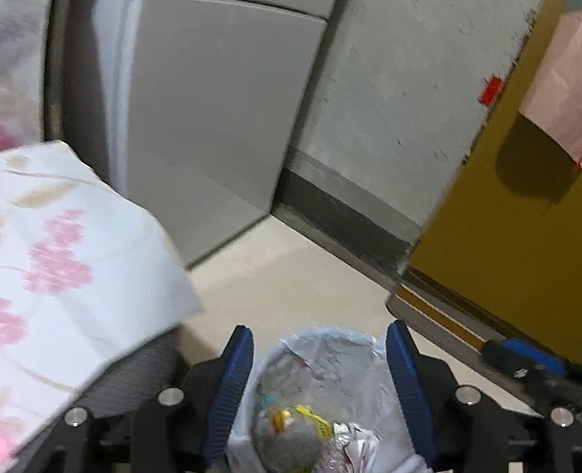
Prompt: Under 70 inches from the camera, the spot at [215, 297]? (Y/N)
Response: Y.

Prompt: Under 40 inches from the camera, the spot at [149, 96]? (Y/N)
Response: Y.

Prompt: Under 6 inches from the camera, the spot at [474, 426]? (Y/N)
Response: Y.

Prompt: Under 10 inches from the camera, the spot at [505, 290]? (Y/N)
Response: N.

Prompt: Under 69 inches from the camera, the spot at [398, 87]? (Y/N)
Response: Y.

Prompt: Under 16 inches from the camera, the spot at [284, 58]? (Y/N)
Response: N.

